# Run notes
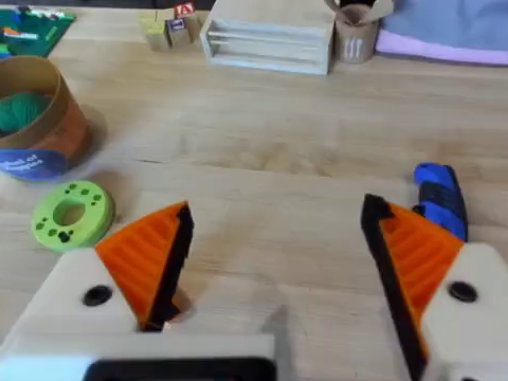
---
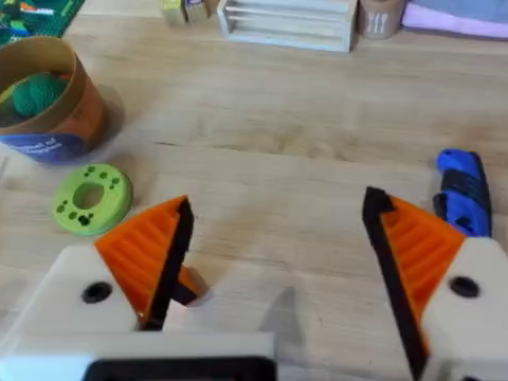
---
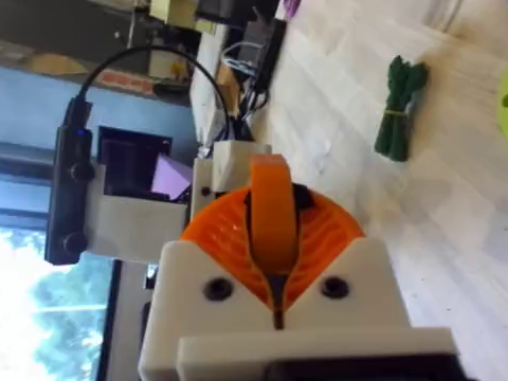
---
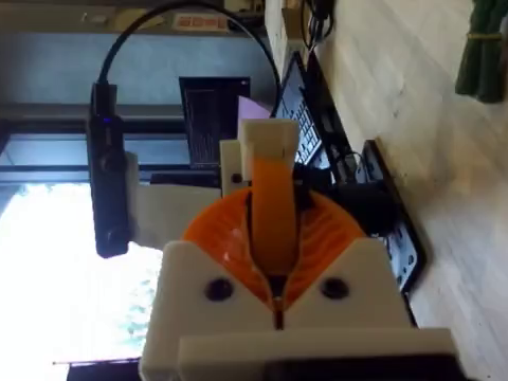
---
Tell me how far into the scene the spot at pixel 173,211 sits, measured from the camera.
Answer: Looks like 33.8cm.
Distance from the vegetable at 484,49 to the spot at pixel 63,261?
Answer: That's roughly 355.6cm.
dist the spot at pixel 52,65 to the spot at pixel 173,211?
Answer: Best guess: 348.2cm.
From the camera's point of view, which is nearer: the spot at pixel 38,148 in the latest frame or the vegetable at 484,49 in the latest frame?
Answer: It's the vegetable at 484,49 in the latest frame.
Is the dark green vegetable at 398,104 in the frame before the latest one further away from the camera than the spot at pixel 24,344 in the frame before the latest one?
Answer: no
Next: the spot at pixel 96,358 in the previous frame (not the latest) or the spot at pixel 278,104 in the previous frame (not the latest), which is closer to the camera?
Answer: The spot at pixel 278,104 in the previous frame (not the latest).
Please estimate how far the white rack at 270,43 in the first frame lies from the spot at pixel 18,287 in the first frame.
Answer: 44.4cm or so.
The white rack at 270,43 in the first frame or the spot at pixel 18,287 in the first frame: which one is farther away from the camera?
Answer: Looks like the white rack at 270,43 in the first frame.
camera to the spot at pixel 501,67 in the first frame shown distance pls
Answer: The camera is 52.6cm from the spot at pixel 501,67 in the first frame shown.
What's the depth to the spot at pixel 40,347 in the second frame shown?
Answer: I'd say 10.0cm.
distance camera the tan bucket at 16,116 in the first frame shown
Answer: The depth is 43.5cm.
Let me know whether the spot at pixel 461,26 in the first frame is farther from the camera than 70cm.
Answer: no
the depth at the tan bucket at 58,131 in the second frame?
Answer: I'd say 45.3cm.
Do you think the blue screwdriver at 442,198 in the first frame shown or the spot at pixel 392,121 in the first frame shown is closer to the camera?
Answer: The blue screwdriver at 442,198 in the first frame shown is nearer the lens.
